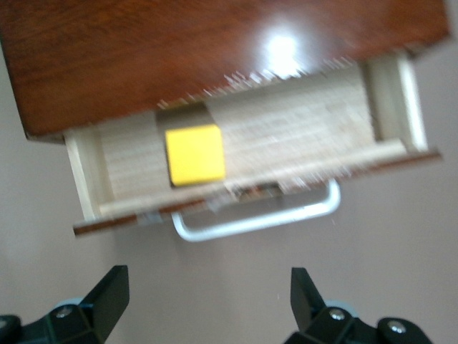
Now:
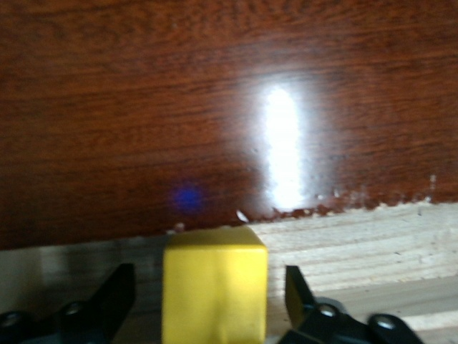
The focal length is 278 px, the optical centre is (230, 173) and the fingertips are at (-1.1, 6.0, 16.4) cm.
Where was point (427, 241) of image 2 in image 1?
[337, 127]
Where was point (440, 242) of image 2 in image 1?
[347, 128]
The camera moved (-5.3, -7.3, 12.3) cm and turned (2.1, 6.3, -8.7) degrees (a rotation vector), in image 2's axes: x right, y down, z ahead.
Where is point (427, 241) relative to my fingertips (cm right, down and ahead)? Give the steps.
In image 1: (337, 127)
Lens distortion: small
With the camera's turn undone = (337, 127) rotated by (-2.1, -6.3, 8.7) degrees = (308, 153)
Disparity in x = 308 - 427 = -119 px
Pixels from centre = 308 - 230 = 78 px
Depth = (focal length · move right - pixels from centre · move ahead) / disparity = (278 · (-5.3) - 78 · 12.3) / (-119) = (-1473.4 - 959.4) / (-119) = -2432.8 / (-119) = 20.4 cm
Right of the camera ≈ 14.6 cm
Down from the camera ≈ 5.1 cm
Offset = (right, down, depth) - fingertips = (14.6, 5.1, 20.4) - (-1.1, 6.0, 16.4) = (15.7, -0.9, 4.0) cm
Would closing now pinch that exact spot? no
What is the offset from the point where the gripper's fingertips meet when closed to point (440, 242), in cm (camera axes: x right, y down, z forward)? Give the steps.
In image 1: (347, 128)
Lens distortion: small
With the camera's turn undone = (347, 128) rotated by (-2.1, -6.3, 8.7) degrees = (317, 155)
Disparity in x = 317 - 440 = -123 px
Pixels from centre = 317 - 230 = 87 px
Depth = (focal length · move right - pixels from centre · move ahead) / disparity = (278 · (-5.3) - 87 · 12.3) / (-123) = (-1473.4 - 1070.1) / (-123) = -2543.5 / (-123) = 20.7 cm
Right of the camera ≈ 15.8 cm
Down from the camera ≈ 5.2 cm
Offset = (right, down, depth) - fingertips = (15.8, 5.2, 20.7) - (-1.1, 6.0, 16.4) = (16.9, -0.8, 4.3) cm
Would closing now pinch that exact spot? no
